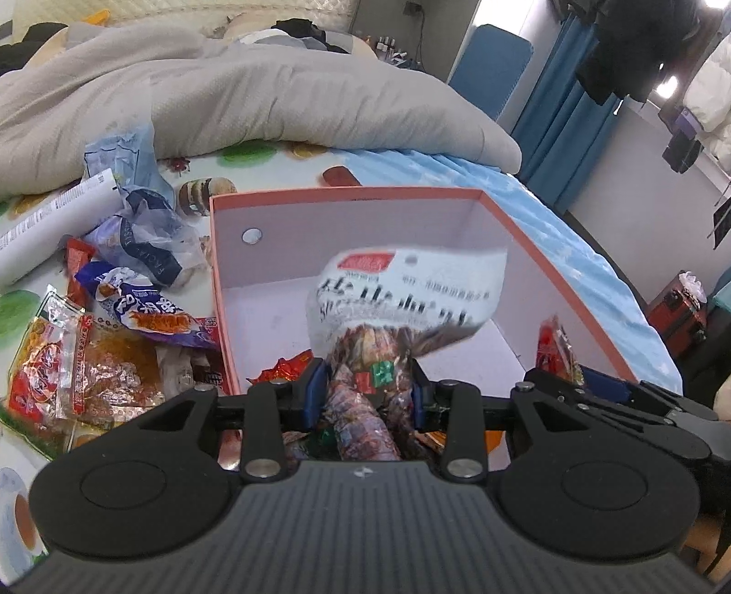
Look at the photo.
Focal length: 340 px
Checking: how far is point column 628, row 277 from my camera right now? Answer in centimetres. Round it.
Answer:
Point column 628, row 277 sits about 168 centimetres away.
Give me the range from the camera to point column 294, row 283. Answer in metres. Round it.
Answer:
0.37 metres from the camera.
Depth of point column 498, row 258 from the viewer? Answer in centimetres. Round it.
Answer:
Looks like 16 centimetres.
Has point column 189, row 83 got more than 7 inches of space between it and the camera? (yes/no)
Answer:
yes
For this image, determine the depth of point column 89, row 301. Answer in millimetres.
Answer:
Around 260 millimetres.
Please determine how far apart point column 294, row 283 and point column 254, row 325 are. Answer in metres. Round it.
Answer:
I get 0.07 metres.
